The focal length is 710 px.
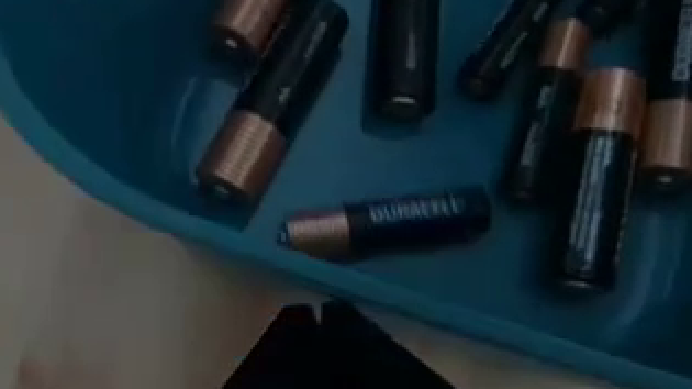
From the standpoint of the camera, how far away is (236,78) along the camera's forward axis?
0.163 meters

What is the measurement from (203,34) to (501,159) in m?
0.073

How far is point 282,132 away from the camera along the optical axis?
0.154 m

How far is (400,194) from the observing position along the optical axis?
0.162 metres

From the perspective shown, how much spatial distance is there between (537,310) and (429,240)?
0.089ft

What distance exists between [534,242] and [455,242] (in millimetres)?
18

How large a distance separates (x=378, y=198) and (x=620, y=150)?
2.01 inches

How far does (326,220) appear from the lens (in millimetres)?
151

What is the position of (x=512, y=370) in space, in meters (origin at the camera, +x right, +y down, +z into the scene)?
(0.035, 0.038, 0.160)

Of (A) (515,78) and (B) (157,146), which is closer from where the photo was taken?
(B) (157,146)

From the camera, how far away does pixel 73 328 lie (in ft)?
0.482

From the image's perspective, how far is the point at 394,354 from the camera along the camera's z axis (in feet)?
0.282

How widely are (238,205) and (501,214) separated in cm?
5.8

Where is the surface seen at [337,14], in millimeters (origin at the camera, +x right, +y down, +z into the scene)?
(-3, -40, 162)

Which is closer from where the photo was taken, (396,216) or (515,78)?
(396,216)

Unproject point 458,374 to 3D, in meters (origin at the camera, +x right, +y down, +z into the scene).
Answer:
(0.023, 0.038, 0.158)

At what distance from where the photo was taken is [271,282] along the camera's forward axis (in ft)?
0.514

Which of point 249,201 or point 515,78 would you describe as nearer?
point 249,201

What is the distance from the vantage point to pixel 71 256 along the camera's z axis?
0.497 feet

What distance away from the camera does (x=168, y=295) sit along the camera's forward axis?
0.152 m
